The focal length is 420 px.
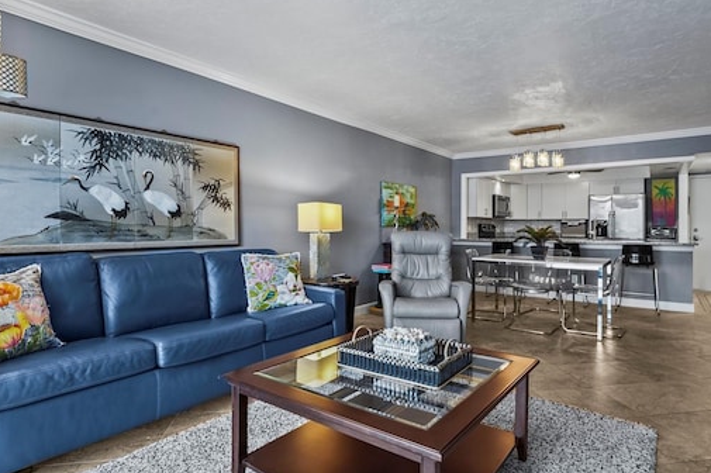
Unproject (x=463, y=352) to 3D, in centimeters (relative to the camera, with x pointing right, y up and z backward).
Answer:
(52, -55, -200)

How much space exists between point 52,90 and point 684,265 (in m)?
7.09

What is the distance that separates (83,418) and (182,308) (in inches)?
38.6

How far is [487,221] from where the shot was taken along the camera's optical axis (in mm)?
8229

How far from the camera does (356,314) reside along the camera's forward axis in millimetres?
5349

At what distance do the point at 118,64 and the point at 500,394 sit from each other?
3.30m

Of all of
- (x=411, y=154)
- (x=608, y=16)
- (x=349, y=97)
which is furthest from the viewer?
(x=411, y=154)

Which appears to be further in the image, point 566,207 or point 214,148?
point 566,207

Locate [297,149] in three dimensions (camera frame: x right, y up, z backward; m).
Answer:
(-0.61, 0.93, -4.50)

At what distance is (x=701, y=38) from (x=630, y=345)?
8.92 feet

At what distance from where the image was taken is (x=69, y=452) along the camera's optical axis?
7.34 ft

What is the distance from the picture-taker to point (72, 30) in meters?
2.85

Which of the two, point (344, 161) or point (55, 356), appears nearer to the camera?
point (55, 356)

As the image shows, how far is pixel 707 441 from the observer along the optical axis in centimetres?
217

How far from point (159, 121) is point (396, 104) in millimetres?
2410

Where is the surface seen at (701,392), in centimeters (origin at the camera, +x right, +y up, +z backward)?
(241, -108, -280)

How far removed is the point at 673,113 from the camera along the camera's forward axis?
459 cm

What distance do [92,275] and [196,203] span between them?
40.8 inches

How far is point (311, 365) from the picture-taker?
2.06m

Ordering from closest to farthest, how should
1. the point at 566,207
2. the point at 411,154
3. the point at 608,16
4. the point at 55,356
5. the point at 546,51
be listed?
the point at 55,356, the point at 608,16, the point at 546,51, the point at 411,154, the point at 566,207

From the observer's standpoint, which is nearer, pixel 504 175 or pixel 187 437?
pixel 187 437

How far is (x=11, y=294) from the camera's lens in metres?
2.23

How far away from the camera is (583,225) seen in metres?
7.98
